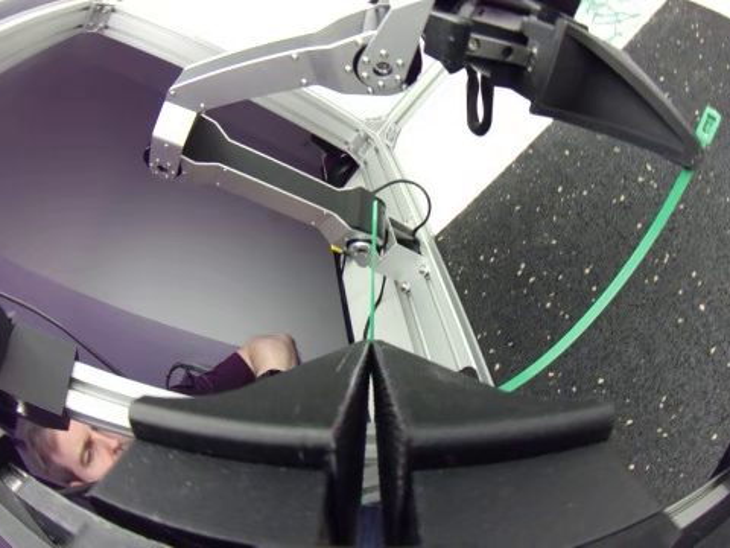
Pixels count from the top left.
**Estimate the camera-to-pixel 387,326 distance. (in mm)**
566 millimetres

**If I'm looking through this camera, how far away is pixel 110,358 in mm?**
1013 millimetres

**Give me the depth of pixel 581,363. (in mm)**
289 millimetres

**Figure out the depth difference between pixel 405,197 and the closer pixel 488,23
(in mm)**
453 millimetres

